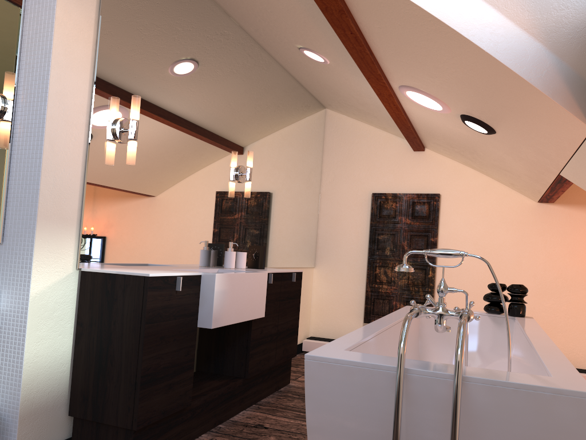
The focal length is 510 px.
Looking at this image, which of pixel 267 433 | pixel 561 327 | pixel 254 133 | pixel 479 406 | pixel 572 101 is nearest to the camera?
pixel 479 406

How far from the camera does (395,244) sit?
193 inches

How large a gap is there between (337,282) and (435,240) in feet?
3.48

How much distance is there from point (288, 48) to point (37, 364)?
2584 mm

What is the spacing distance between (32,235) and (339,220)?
3.50m

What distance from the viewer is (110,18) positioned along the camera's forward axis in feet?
7.72

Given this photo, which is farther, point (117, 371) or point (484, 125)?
point (484, 125)

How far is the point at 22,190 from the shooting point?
6.74ft

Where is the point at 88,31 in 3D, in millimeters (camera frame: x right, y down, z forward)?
(-907, -923, 2248)

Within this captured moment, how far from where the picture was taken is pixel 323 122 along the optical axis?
524cm

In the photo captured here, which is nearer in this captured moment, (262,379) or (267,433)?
(267,433)

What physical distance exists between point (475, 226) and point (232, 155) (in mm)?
2471

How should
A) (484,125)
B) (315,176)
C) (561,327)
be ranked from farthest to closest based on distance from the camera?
1. (315,176)
2. (561,327)
3. (484,125)

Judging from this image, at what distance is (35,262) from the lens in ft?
6.65

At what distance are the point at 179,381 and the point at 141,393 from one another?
0.28m

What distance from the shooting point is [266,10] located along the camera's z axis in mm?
2931

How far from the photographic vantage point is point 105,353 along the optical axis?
7.13 feet

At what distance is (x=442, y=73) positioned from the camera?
2.51 m

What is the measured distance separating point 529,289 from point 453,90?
2510 millimetres

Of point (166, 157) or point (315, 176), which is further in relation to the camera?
point (315, 176)

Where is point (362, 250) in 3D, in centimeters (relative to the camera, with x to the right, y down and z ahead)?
(69, 10, 506)

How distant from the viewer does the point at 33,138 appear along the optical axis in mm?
2056

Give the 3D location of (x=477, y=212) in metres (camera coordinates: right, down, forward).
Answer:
(1.71, -0.26, 4.69)
